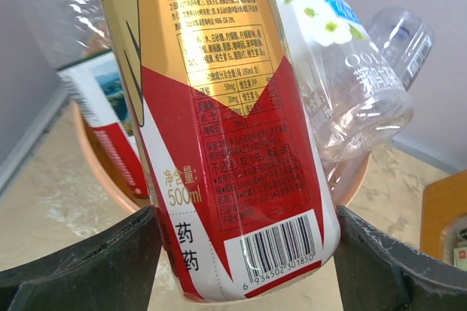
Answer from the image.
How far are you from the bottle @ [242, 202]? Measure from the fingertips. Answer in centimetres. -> 4.5
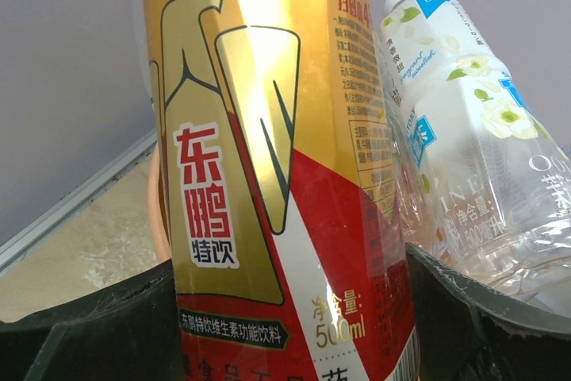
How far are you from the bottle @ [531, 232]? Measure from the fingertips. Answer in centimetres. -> 9.2
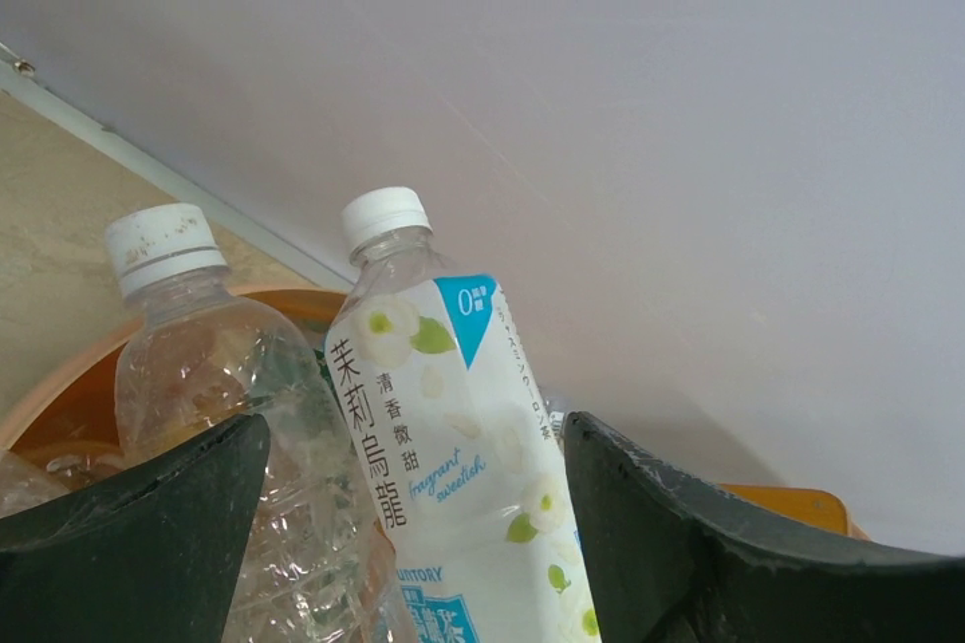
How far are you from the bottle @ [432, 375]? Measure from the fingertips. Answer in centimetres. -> 2.1
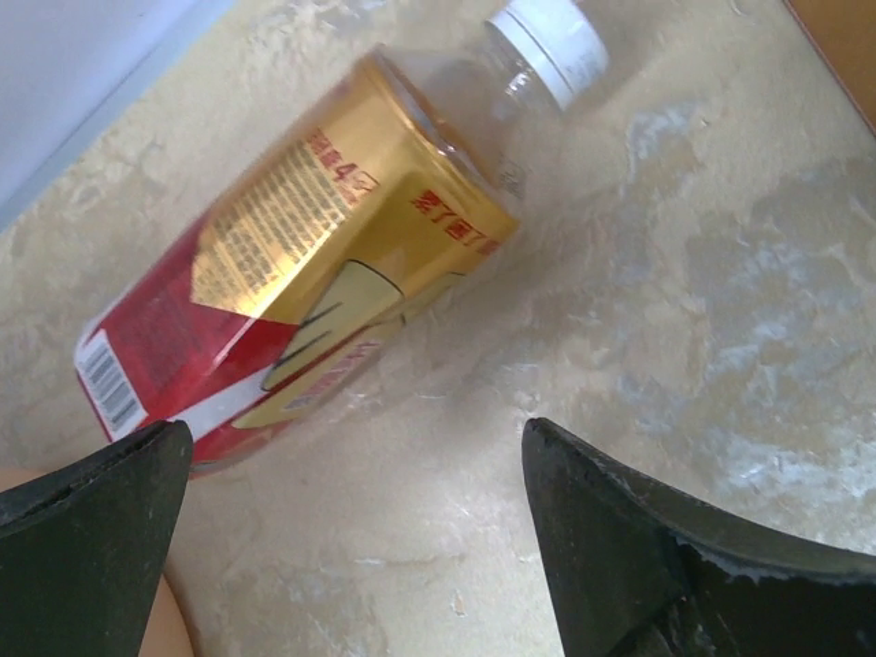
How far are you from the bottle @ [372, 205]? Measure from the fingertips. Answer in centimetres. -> 5.6
